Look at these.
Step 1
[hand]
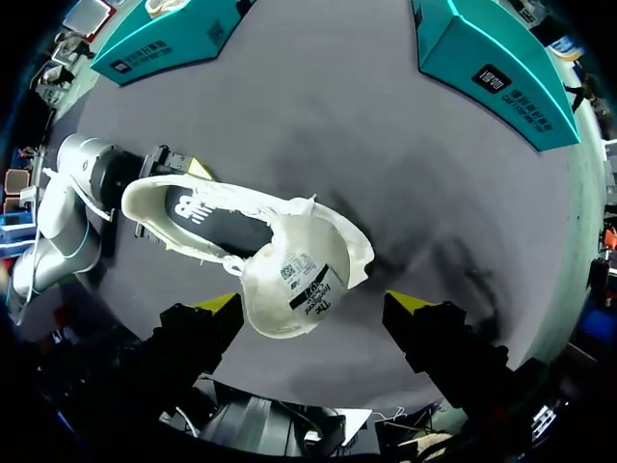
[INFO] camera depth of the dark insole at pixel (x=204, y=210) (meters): 0.22
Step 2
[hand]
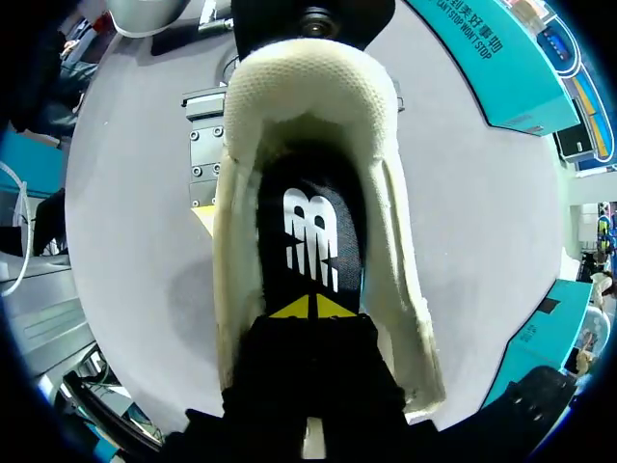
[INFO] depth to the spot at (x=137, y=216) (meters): 0.14
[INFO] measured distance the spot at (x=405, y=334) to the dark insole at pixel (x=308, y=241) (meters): 0.07
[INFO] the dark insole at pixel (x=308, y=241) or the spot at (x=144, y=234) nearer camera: dark insole at pixel (x=308, y=241)
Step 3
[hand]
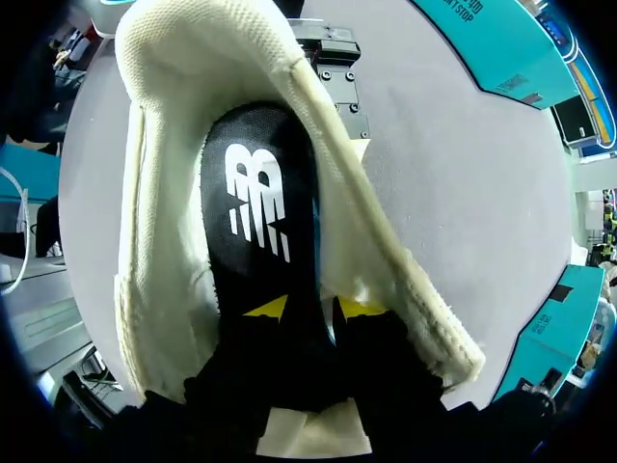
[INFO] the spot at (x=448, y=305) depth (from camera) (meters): 0.14
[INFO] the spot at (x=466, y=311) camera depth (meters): 0.14
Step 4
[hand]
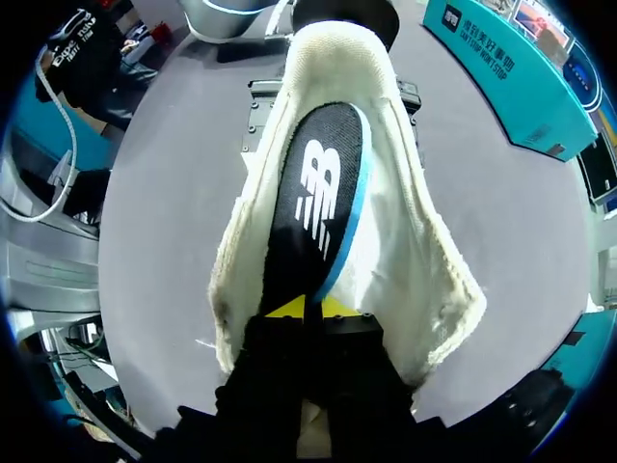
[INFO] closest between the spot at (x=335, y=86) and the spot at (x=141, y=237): spot at (x=335, y=86)
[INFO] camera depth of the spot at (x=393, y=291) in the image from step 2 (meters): 0.07
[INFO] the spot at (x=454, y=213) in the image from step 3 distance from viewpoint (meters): 0.14
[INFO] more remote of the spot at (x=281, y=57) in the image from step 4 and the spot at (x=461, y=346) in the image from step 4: spot at (x=281, y=57) in the image from step 4
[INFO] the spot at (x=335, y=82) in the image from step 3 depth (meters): 0.09
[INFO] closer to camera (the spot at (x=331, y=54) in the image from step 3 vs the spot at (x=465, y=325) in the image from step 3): spot at (x=331, y=54) in the image from step 3
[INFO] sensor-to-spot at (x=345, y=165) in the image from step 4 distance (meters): 0.09
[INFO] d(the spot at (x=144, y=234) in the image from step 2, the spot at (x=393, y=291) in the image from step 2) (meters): 0.20
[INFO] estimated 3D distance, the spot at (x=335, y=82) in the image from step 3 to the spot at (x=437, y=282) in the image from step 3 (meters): 0.16
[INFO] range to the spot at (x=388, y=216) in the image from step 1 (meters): 0.25
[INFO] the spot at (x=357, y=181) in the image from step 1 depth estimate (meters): 0.25
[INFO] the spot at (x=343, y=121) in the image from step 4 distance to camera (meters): 0.09
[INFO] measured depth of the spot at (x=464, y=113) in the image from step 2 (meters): 0.17
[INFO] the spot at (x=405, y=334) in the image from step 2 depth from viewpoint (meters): 0.07
